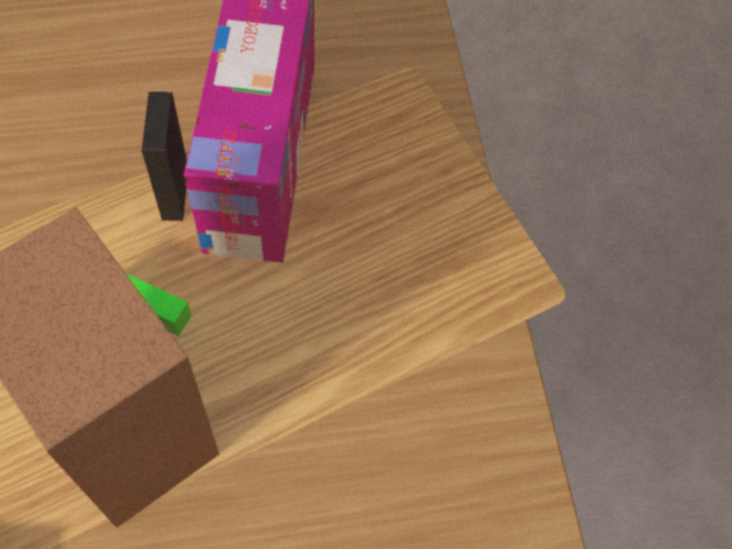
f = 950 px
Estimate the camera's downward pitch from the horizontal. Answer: Roughly 64°
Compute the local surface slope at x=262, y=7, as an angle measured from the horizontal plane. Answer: Roughly 0°
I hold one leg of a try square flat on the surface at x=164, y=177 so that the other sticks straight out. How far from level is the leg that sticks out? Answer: Roughly 0°
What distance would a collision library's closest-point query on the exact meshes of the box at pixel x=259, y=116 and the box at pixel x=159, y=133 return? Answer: Roughly 1.9cm
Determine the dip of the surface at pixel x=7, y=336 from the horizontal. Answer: Roughly 0°
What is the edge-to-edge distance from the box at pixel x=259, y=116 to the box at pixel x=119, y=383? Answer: Roughly 8.0cm
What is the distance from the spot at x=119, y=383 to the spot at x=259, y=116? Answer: Roughly 23.3cm
